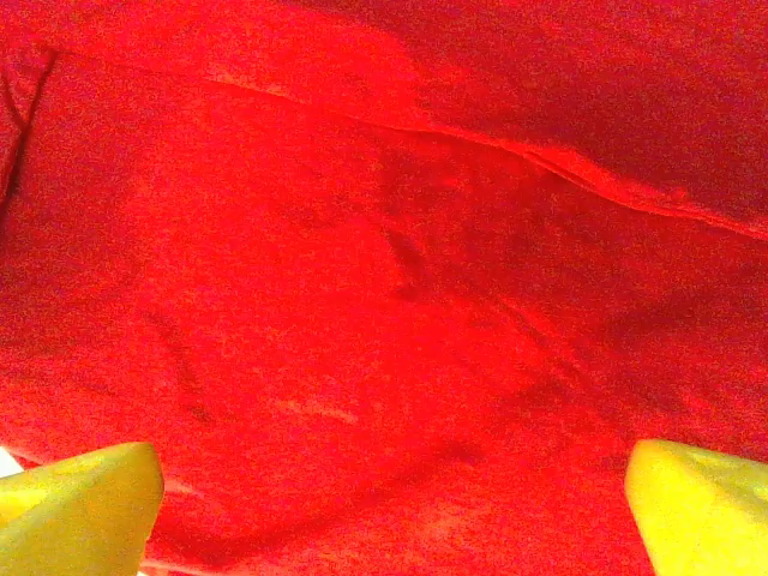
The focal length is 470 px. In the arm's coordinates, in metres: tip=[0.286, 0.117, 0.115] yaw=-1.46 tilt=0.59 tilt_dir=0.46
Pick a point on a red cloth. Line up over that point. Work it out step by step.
Red cloth: at (393, 347)
Spot straight below the gripper: (447, 399)
Error right in the image ≈ -0.022 m
Error up in the image ≈ 0.022 m
Image right, in the arm's axes = (cos(yaw), sin(yaw)) = (cos(-1.46), sin(-1.46)) = (0.111, -0.994)
Image up, in the arm's axes = (-sin(yaw), cos(yaw)) = (0.994, 0.111)
Move = error right × image right + error up × image up = -0.022 × (0.111, -0.994) + 0.022 × (0.994, 0.111) = (0.019, 0.024) m
New position = tip + move = (0.286, 0.117) + (0.019, 0.024) = (0.305, 0.141) m
Length of the move = √(0.019² + 0.024²) = 0.031 m
Already lined up (within 0.02 m)? 0.031 ≥ 0.02, so no
